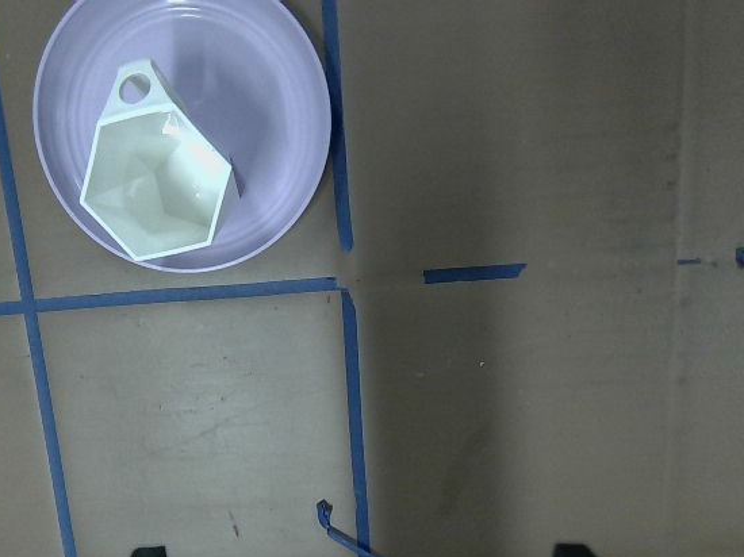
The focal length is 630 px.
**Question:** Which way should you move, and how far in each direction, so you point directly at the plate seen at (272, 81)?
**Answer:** Left: 0.042 m, then up: 0.197 m.

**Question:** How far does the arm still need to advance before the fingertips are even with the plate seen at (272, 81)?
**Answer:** 0.293 m.

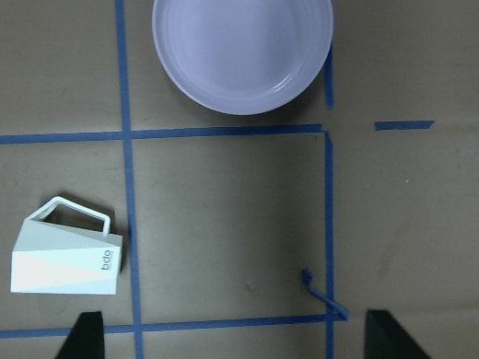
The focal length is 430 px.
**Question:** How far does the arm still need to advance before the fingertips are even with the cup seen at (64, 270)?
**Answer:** 0.278 m.

